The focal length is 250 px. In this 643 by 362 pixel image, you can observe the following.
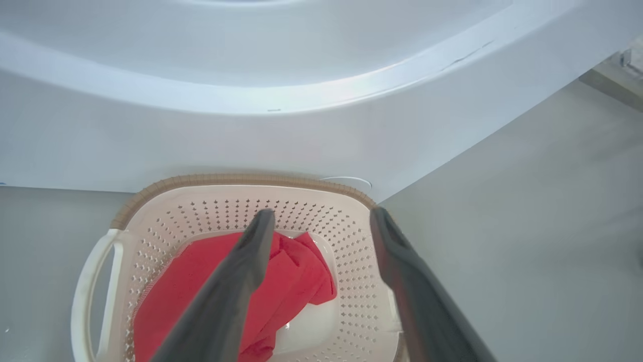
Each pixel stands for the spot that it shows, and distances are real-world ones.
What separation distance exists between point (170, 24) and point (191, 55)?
0.02 metres

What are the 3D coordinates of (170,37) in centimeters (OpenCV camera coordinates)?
(-9.1, -8.3, 14.6)

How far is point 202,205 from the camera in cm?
27.2

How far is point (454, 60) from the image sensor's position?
0.16 meters

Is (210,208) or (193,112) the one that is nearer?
(193,112)

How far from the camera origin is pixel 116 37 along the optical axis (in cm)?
14.0

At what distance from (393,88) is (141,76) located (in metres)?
0.18

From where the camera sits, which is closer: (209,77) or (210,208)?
(209,77)

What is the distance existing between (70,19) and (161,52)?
46 millimetres

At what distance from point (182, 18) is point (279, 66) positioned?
0.06 m

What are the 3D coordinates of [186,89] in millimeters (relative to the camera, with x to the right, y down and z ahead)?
(-98, -63, 177)

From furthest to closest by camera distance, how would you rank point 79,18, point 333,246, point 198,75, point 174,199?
point 333,246
point 174,199
point 198,75
point 79,18

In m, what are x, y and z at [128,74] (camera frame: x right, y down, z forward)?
(-0.131, -0.069, 0.163)

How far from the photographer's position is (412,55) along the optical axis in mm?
164

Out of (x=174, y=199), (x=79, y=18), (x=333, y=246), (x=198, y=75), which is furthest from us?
(x=333, y=246)

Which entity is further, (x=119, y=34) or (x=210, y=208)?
(x=210, y=208)

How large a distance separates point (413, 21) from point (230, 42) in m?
0.11

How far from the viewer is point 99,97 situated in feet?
0.53

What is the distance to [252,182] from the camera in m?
0.27

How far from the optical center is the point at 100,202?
0.31 metres

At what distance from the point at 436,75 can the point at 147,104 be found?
20.3 centimetres

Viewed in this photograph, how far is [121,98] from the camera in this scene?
6.54 inches

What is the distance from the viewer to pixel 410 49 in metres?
0.16
